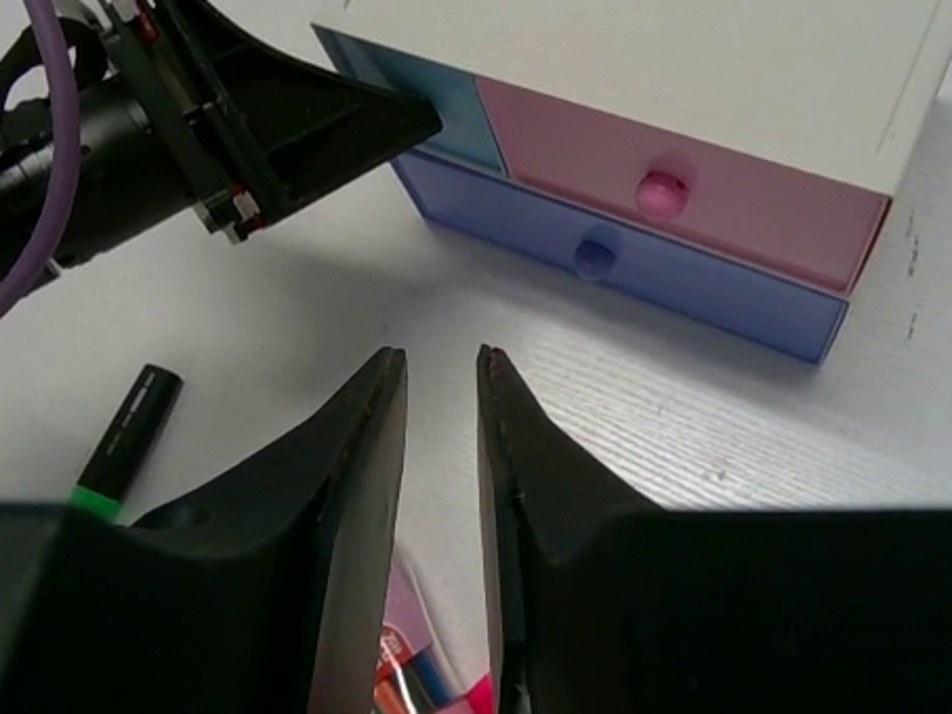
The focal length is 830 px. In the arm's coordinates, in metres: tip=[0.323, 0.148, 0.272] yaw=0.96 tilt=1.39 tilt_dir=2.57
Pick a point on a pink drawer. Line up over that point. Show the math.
Pink drawer: pixel (799, 223)
Where the gripper would land: (594, 581)
Error right in the picture ≈ 0.092 m
Error up in the picture ≈ 0.099 m
Picture right, in the arm's axes = (cos(yaw), sin(yaw)) = (cos(0.96), sin(0.96)) = (0.574, 0.819)
Picture up, in the arm's axes = (-sin(yaw), cos(yaw)) = (-0.819, 0.574)
Move = error right * picture right + error up * picture up = 0.092 * (0.574, 0.819) + 0.099 * (-0.819, 0.574) = (-0.028, 0.132) m
New position = tip + move = (0.323, 0.148) + (-0.028, 0.132) = (0.295, 0.280) m
Distance to move = sqrt((-0.028)^2 + 0.132^2) = 0.135 m
Lined up before the move (within 0.02 m)? 0.135 >= 0.02, so no
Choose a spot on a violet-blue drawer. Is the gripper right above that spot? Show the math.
Violet-blue drawer: pixel (784, 316)
Where the gripper would land: (594, 581)
Error right in the picture ≈ 0.094 m
Error up in the picture ≈ 0.101 m
Picture right, in the arm's axes = (cos(yaw), sin(yaw)) = (cos(0.96), sin(0.96)) = (0.574, 0.819)
Picture up, in the arm's axes = (-sin(yaw), cos(yaw)) = (-0.819, 0.574)
Move = error right * picture right + error up * picture up = 0.094 * (0.574, 0.819) + 0.101 * (-0.819, 0.574) = (-0.029, 0.135) m
New position = tip + move = (0.323, 0.148) + (-0.029, 0.135) = (0.294, 0.283) m
Distance to move = sqrt((-0.029)^2 + 0.135^2) = 0.138 m
Lined up (within 0.02 m)? 0.138 >= 0.02, so no
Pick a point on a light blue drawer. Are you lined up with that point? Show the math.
Light blue drawer: pixel (467, 139)
Where the gripper would land: (594, 581)
Error right in the picture ≈ -0.032 m
Error up in the picture ≈ 0.166 m
Picture right, in the arm's axes = (cos(yaw), sin(yaw)) = (cos(0.96), sin(0.96)) = (0.574, 0.819)
Picture up, in the arm's axes = (-sin(yaw), cos(yaw)) = (-0.819, 0.574)
Move = error right * picture right + error up * picture up = -0.032 * (0.574, 0.819) + 0.166 * (-0.819, 0.574) = (-0.154, 0.069) m
New position = tip + move = (0.323, 0.148) + (-0.154, 0.069) = (0.169, 0.217) m
Distance to move = sqrt((-0.154)^2 + 0.069^2) = 0.169 m
Lined up (within 0.02 m)? 0.169 >= 0.02, so no
